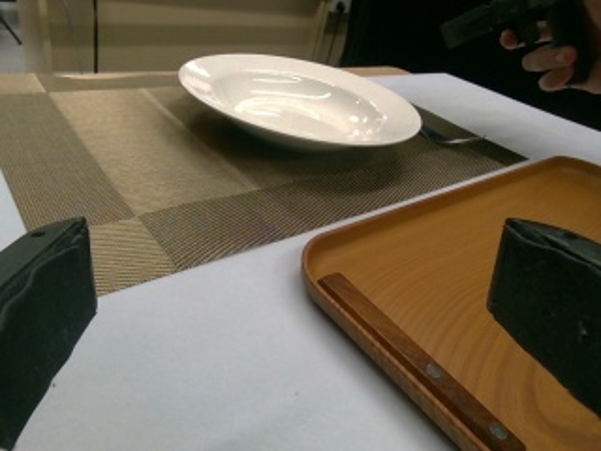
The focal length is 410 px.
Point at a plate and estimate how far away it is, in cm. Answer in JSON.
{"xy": [295, 100], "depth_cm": 41.6}
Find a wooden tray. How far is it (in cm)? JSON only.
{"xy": [399, 269], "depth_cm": 22.8}
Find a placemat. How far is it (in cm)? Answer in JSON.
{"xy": [119, 155], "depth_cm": 28.9}
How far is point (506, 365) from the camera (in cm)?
18.3
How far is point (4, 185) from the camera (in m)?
0.239
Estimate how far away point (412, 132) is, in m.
0.323
